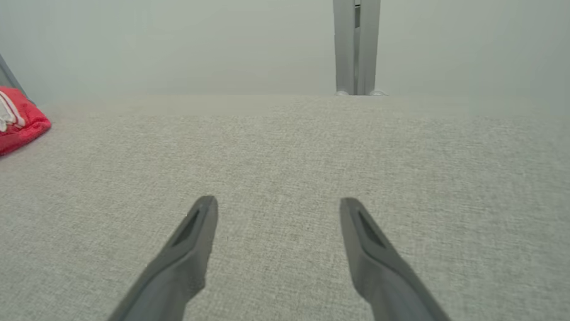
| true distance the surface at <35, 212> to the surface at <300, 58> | 52.5 cm |
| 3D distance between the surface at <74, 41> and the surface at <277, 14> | 54.6 cm |
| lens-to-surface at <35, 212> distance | 24.4 cm |
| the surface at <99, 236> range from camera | 21.0 cm |
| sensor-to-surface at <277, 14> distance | 60.4 cm |
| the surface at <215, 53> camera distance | 68.5 cm |
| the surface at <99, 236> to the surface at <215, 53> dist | 55.6 cm |
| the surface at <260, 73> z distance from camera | 68.3 cm |
